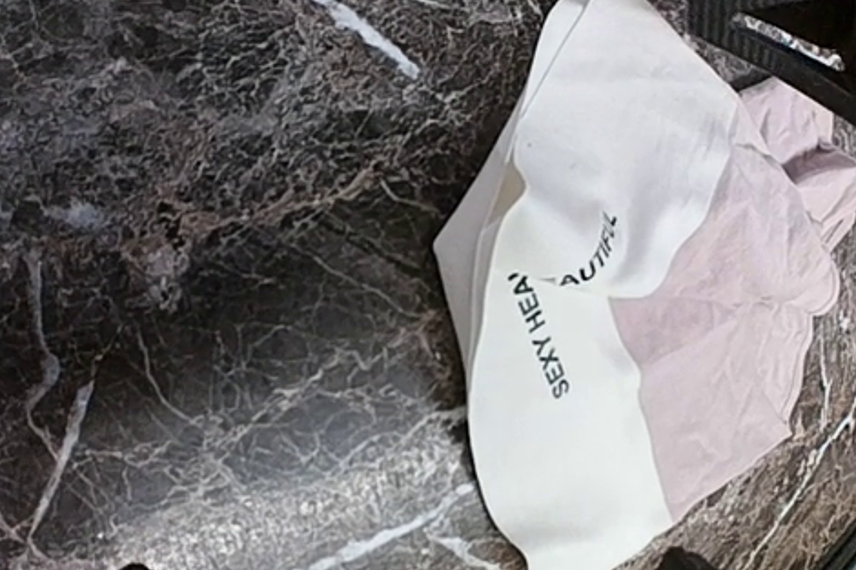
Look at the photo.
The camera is 6 in above the work surface.
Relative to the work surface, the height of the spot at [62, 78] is 0 in.
